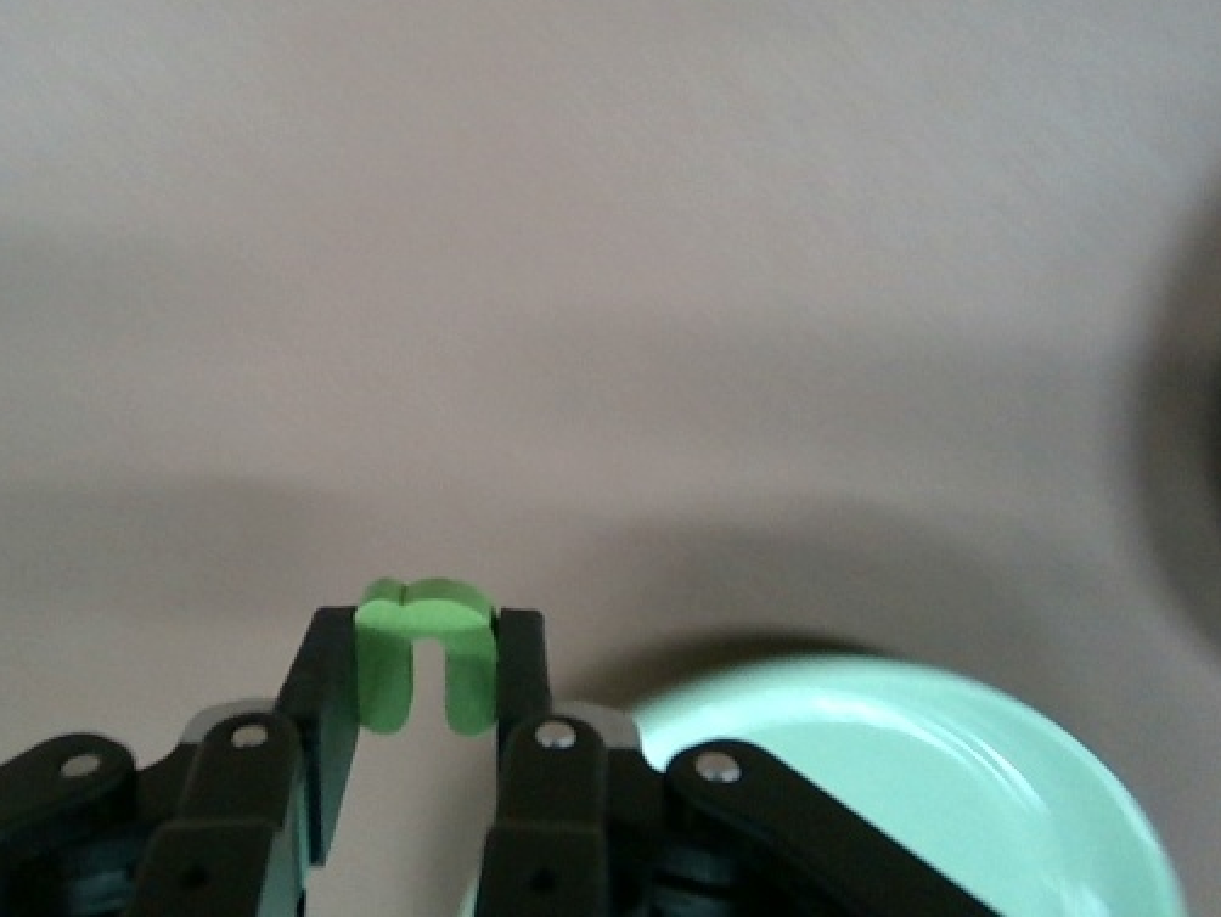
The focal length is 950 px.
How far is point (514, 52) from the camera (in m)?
0.240
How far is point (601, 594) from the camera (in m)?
0.263
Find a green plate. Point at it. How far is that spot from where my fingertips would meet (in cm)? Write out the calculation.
Where the fingertips would meet: pixel (425, 700), depth ≈ 16.4 cm
Green plate: pixel (944, 760), depth ≈ 26.5 cm
Forward = object depth - fingertip depth = 26.5 - 16.4 = 10.1 cm
Right of the fingertips ≈ 14.1 cm
Down from the fingertips ≈ 5.6 cm
Straight-line distance = √(forward² + right² + down²) = √(10.1² + 14.1² + 5.6²) = 18.2 cm
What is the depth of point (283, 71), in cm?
23.9
